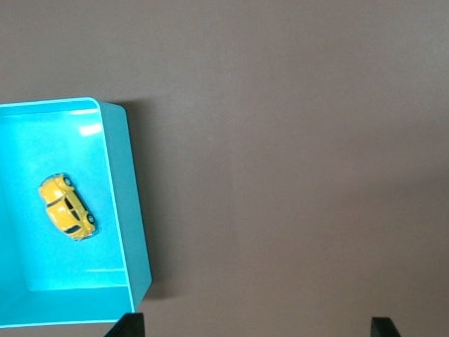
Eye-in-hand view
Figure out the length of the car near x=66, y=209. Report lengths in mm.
around 108 millimetres
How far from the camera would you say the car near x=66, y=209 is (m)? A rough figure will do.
around 0.60 metres
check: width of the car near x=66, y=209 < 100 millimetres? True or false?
true
